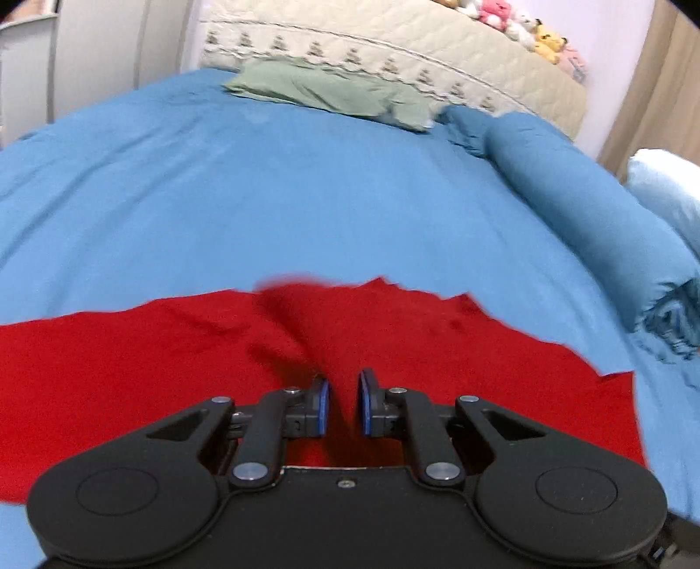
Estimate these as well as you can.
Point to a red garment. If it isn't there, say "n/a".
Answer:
column 438, row 359
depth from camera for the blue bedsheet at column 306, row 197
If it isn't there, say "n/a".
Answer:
around 16.8 in
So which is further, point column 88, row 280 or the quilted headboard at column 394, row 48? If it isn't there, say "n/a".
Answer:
the quilted headboard at column 394, row 48
